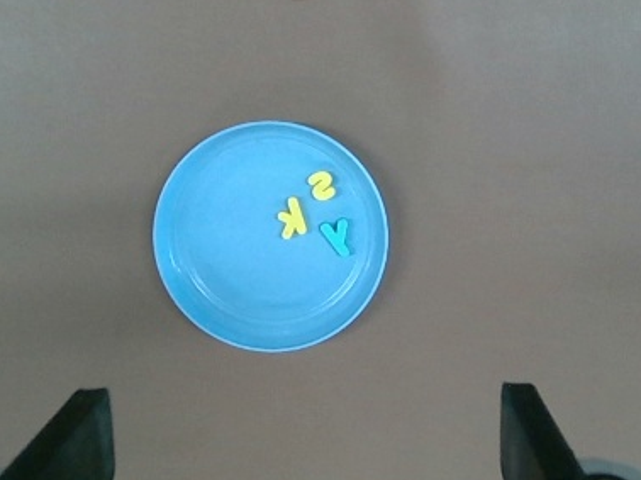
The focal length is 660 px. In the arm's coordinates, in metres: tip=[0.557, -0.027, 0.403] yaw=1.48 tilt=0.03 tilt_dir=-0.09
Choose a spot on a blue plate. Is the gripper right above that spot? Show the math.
Blue plate: pixel (272, 217)
Going straight down, the gripper lands at: (339, 169)
Offset right in the picture: about -0.058 m
Offset up in the picture: about -0.041 m
Picture right, in the arm's axes = (cos(yaw), sin(yaw)) = (cos(1.48), sin(1.48)) = (0.091, 0.996)
Picture up, in the arm's axes = (-sin(yaw), cos(yaw)) = (-0.996, 0.091)
Move = offset right * picture right + offset up * picture up = -0.058 * (0.091, 0.996) + (-0.041) * (-0.996, 0.091) = (0.036, -0.061) m
Goal = tip + move = (0.557, -0.027) + (0.036, -0.061) = (0.593, -0.088) m
Distance to move = sqrt(0.036^2 + (-0.061)^2) = 0.071 m
Lined up (within 0.02 m)? 0.071 >= 0.02, so no
